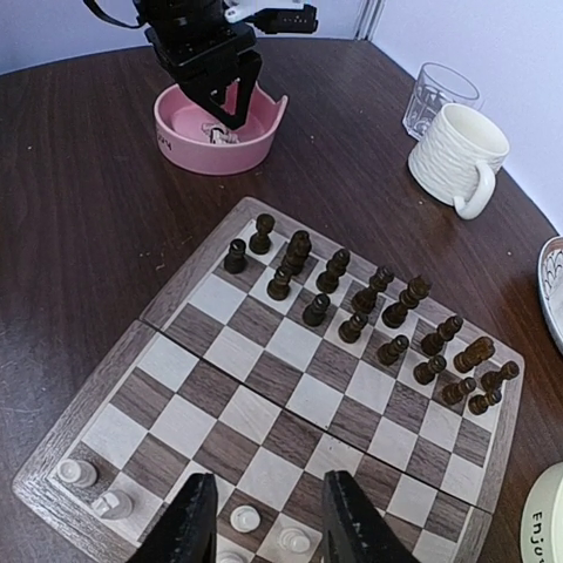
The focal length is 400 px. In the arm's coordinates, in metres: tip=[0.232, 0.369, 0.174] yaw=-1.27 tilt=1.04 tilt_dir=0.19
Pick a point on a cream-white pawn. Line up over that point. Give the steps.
Cream-white pawn: at (243, 519)
Going straight down, the gripper lands at: (229, 508)
Gap right in the picture ≈ 0.008 m
Gap up in the picture ≈ -0.006 m
Picture right, in the arm's axes = (cos(yaw), sin(yaw)) = (cos(-1.27), sin(-1.27)) = (0.296, -0.955)
Picture up, in the arm's axes = (-sin(yaw), cos(yaw)) = (0.955, 0.296)
Move = gap right × picture right + gap up × picture up = 0.008 × (0.296, -0.955) + (-0.006) × (0.955, 0.296) = (-0.003, -0.009) m
Target = tip + move = (0.232, 0.369) + (-0.003, -0.009) = (0.229, 0.360) m
Length of the move = √((-0.003)² + (-0.009)²) = 0.009 m
Already lined up (within 0.02 m)? 0.009 < 0.02, so yes
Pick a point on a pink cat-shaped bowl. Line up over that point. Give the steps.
Pink cat-shaped bowl: at (173, 114)
Going straight down, the gripper lands at: (229, 508)
Gap right in the picture ≈ -0.076 m
Gap up in the picture ≈ 0.370 m
Picture right, in the arm's axes = (cos(yaw), sin(yaw)) = (cos(-1.27), sin(-1.27)) = (0.296, -0.955)
Picture up, in the arm's axes = (-sin(yaw), cos(yaw)) = (0.955, 0.296)
Move = gap right × picture right + gap up × picture up = -0.076 × (0.296, -0.955) + 0.370 × (0.955, 0.296) = (0.331, 0.182) m
Target = tip + move = (0.232, 0.369) + (0.331, 0.182) = (0.563, 0.551) m
Length of the move = √(0.331² + 0.182²) = 0.378 m
Already lined up (within 0.02 m)? 0.378 ≥ 0.02, so no
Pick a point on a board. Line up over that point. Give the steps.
Board: at (219, 386)
Going straight down, the gripper lands at: (229, 508)
Gap right in the picture ≈ -0.007 m
Gap up in the picture ≈ 0.076 m
Picture right, in the arm's axes = (cos(yaw), sin(yaw)) = (cos(-1.27), sin(-1.27)) = (0.296, -0.955)
Picture up, in the arm's axes = (-sin(yaw), cos(yaw)) = (0.955, 0.296)
Move = gap right × picture right + gap up × picture up = -0.007 × (0.296, -0.955) + 0.076 × (0.955, 0.296) = (0.071, 0.029) m
Target = tip + move = (0.232, 0.369) + (0.071, 0.029) = (0.303, 0.398) m
Length of the move = √(0.071² + 0.029²) = 0.077 m
Already lined up (within 0.02 m)? 0.077 ≥ 0.02, so no
